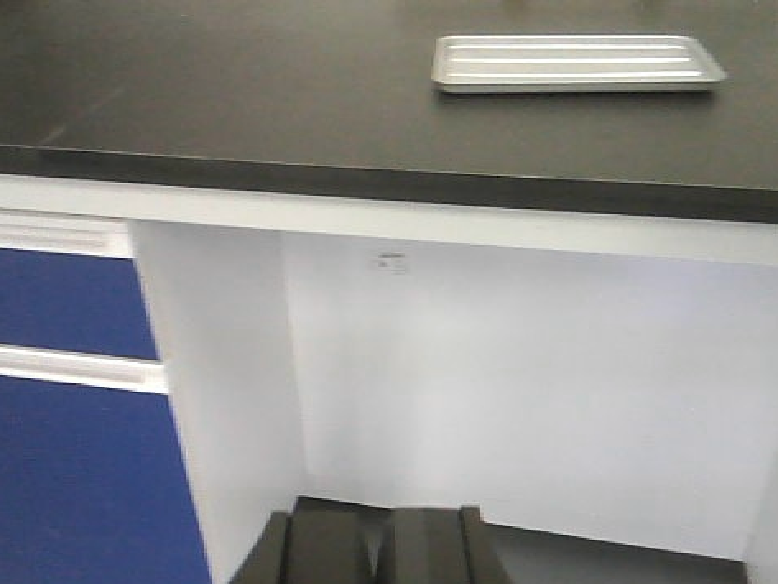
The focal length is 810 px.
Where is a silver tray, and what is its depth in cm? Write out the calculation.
Location: (474, 64)
Endpoints: (433, 64), (716, 64)
Span in pixels = 716 − 433 = 283 px
Physical span ≈ 24.1 cm
Depth = focal length × physical span / span in pixels = 810 × 24.1 / 283 = 69.0 cm
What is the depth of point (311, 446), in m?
1.304
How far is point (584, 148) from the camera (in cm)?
58.5
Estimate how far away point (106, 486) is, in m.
0.883
